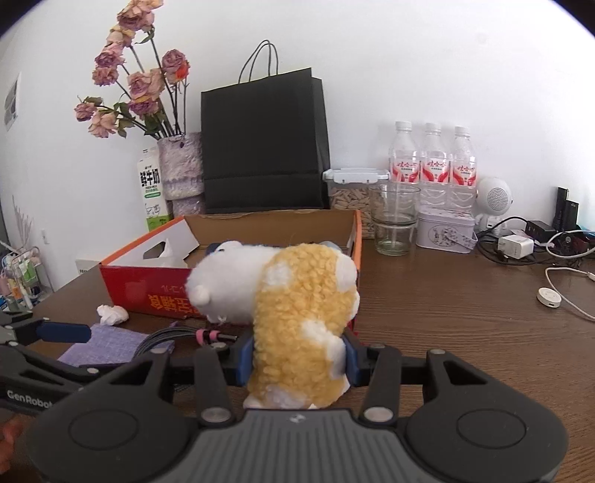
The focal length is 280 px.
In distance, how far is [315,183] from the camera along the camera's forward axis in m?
0.483

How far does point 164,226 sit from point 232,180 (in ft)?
0.561

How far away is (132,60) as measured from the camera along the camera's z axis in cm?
55.7

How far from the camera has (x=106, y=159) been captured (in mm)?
741

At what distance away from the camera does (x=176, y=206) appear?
1.978 feet

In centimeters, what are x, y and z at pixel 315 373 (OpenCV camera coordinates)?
(0.7, 4.4, 11.0)

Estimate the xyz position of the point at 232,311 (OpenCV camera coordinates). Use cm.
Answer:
(-3.8, 2.5, 15.5)

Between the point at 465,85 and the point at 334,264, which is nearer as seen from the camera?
the point at 334,264

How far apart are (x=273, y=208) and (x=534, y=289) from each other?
48.4 cm

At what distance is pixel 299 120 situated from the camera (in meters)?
0.441

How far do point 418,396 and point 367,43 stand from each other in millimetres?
627

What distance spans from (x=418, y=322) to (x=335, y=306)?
0.599 ft

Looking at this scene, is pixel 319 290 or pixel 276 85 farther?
pixel 276 85

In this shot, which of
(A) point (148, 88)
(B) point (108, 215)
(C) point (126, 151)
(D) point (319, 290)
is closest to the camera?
(D) point (319, 290)

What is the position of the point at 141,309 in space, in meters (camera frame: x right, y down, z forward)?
(-0.204, 0.053, 0.314)

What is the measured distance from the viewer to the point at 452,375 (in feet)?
0.247

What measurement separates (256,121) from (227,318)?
1.449 ft

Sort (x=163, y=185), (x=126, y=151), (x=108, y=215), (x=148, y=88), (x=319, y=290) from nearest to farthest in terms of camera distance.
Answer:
(x=319, y=290), (x=148, y=88), (x=163, y=185), (x=126, y=151), (x=108, y=215)

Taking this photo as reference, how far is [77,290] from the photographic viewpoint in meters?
0.398

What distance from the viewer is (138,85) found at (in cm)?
38.2

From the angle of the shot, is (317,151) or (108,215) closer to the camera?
(317,151)

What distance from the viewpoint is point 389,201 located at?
439mm

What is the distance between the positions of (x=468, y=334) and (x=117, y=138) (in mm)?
1024
